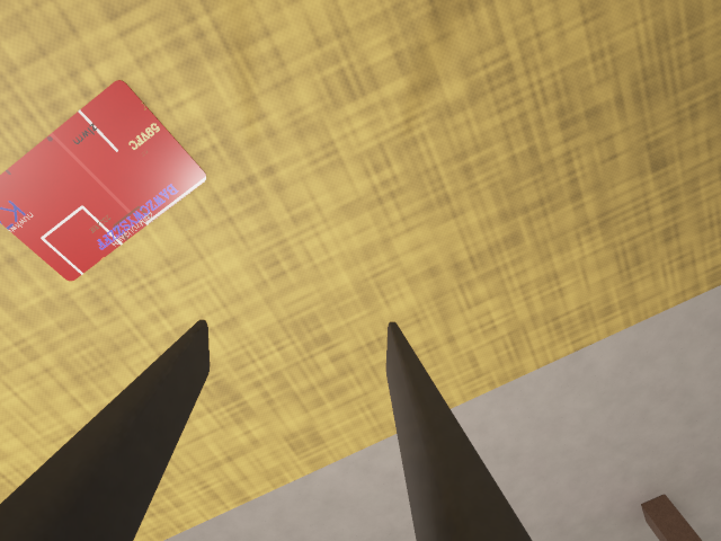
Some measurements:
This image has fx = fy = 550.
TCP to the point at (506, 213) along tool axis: 0.124 m
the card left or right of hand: Left
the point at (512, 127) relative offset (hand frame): 0.096 m right, 0.062 m up, 0.115 m forward
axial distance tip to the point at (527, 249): 0.130 m
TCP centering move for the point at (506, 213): 0.099 m right, 0.019 m up
